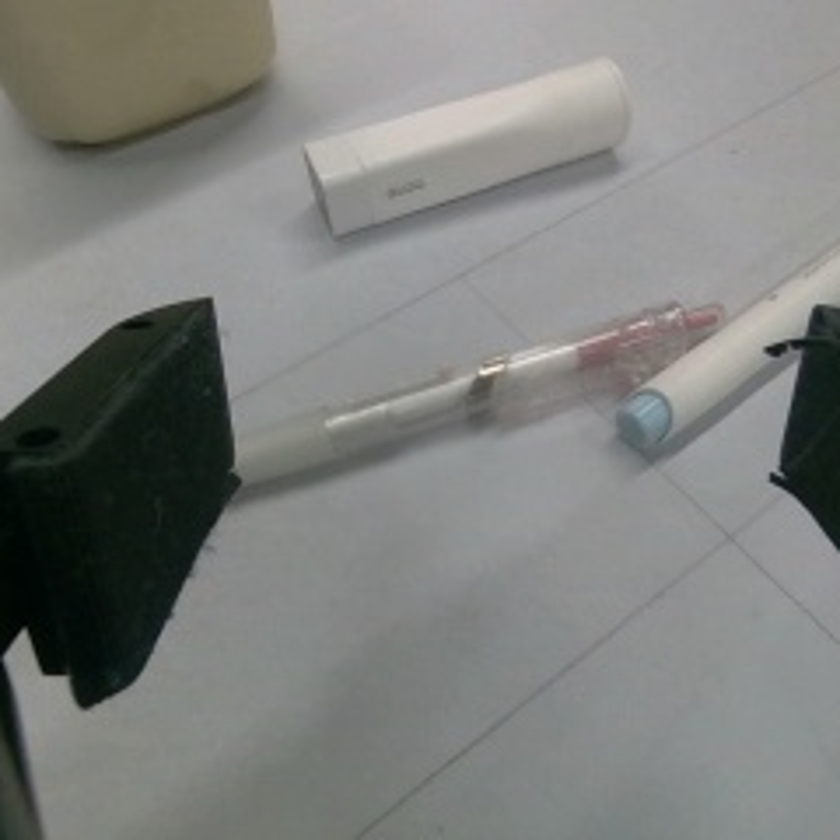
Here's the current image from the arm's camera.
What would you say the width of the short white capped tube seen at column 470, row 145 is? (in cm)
2.4 cm.
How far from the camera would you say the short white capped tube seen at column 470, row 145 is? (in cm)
19.8 cm.
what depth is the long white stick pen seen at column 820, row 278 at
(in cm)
17.9 cm.
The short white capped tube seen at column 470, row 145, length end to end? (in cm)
8.8 cm.
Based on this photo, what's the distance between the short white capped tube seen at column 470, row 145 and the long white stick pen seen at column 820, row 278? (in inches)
3.7 in.
